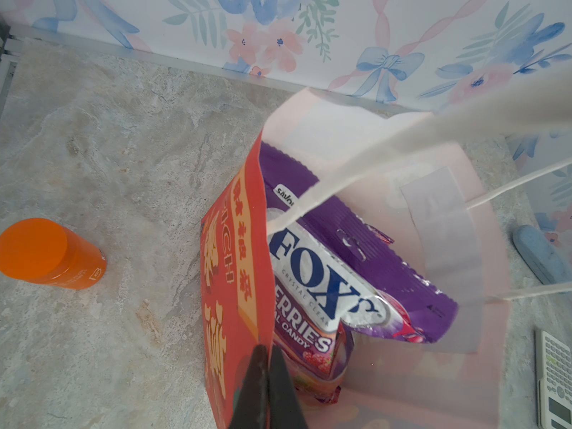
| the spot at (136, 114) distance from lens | 14.5 in |
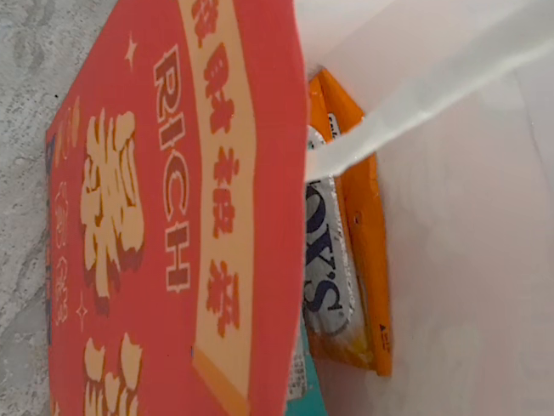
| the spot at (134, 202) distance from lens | 6.1 in |
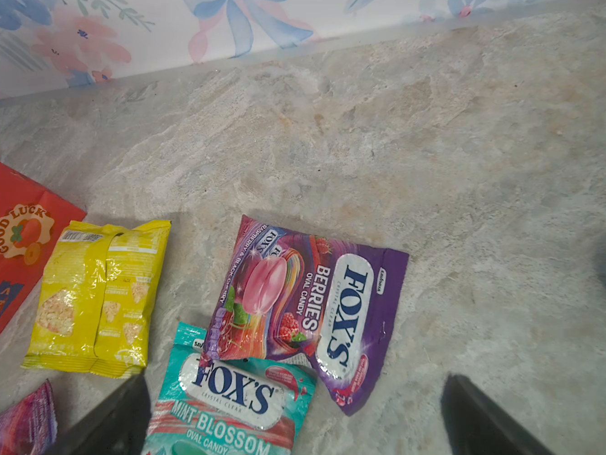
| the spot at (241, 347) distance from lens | 9.6 in |
